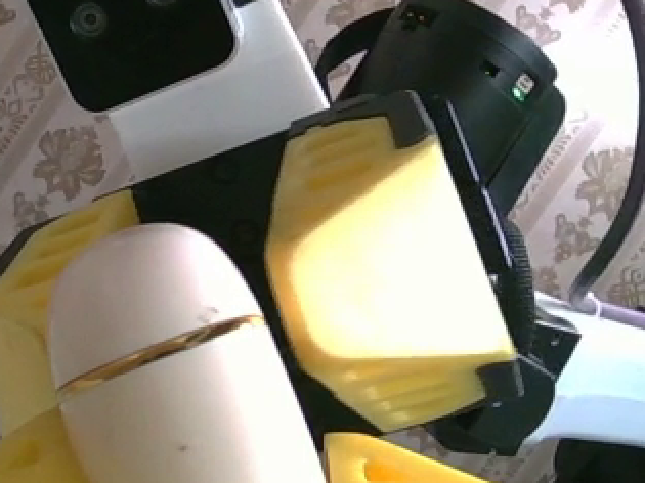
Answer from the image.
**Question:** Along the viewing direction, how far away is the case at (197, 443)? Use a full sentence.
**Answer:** Measured from the camera, the case at (197, 443) is 7.0 cm away.

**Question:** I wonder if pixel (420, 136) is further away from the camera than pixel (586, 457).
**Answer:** No.

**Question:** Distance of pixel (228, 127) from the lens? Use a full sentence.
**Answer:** Pixel (228, 127) sits 18.3 cm from the camera.

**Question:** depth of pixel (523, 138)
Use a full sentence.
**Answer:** In this image, the depth of pixel (523, 138) is roughly 27.2 cm.

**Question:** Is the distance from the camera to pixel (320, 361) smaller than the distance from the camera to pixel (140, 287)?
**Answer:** No.

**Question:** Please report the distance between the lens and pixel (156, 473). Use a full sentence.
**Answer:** The camera's distance to pixel (156, 473) comes out to 6.9 cm.

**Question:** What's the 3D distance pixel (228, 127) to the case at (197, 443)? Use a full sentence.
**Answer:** In the real scene, pixel (228, 127) and the case at (197, 443) are separated by 12.1 cm, point to point.

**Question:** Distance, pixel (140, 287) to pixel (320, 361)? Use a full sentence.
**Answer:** Between pixel (140, 287) and pixel (320, 361), the distance is 3.0 cm.

